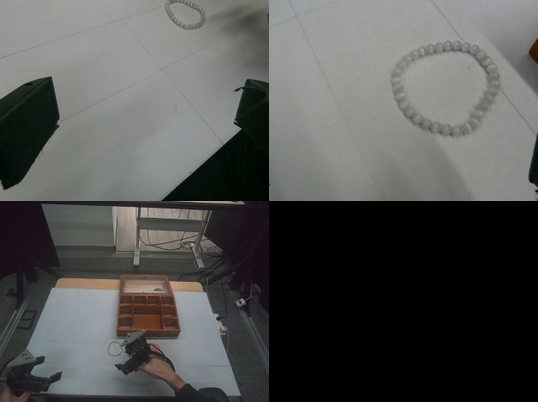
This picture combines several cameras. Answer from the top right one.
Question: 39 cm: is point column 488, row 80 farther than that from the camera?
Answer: No.

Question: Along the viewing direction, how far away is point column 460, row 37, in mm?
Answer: It's 185 mm away.

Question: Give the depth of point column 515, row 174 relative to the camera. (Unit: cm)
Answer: It's 14.6 cm away.

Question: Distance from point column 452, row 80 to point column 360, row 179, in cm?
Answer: Estimated: 8.2 cm.

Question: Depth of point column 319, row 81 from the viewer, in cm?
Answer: Approximately 16.7 cm.

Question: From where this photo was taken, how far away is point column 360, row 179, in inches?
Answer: Roughly 5.6 in.

